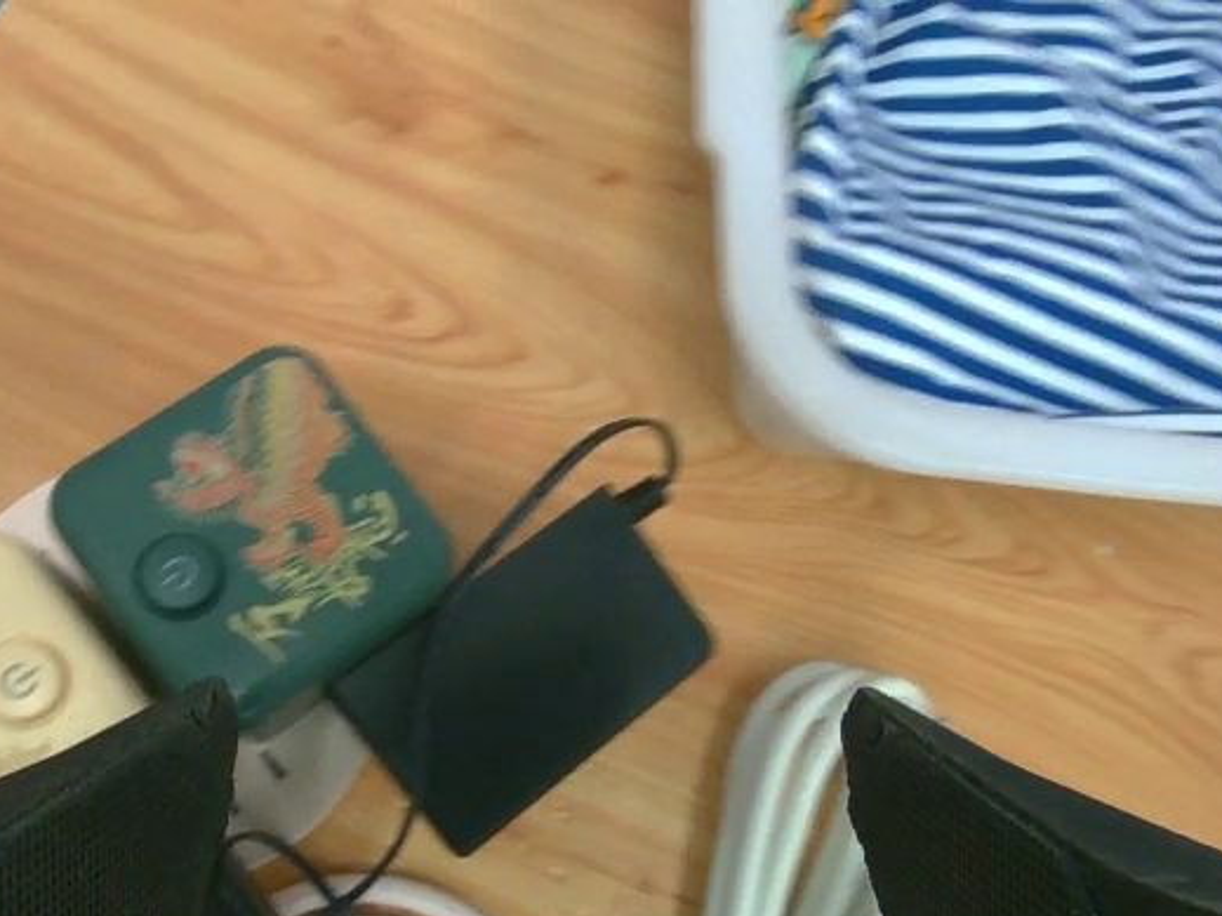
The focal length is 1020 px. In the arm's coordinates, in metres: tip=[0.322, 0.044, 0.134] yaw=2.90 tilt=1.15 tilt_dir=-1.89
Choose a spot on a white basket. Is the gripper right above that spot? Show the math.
White basket: at (815, 406)
Going straight down, the gripper lands at: (489, 740)
Error right in the picture ≈ 0.053 m
Error up in the picture ≈ 0.058 m
Picture right, in the arm's axes = (cos(yaw), sin(yaw)) = (cos(2.90), sin(2.90)) = (-0.971, 0.239)
Picture up, in the arm's axes = (-sin(yaw), cos(yaw)) = (-0.239, -0.971)
Move = error right × picture right + error up × picture up = 0.053 × (-0.971, 0.239) + 0.058 × (-0.239, -0.971) = (-0.065, -0.044) m
New position = tip + move = (0.322, 0.044) + (-0.065, -0.044) = (0.257, 0.000) m
Length of the move = √((-0.065)² + (-0.044)²) = 0.078 m
Lined up (within 0.02 m)? 0.078 ≥ 0.02, so no
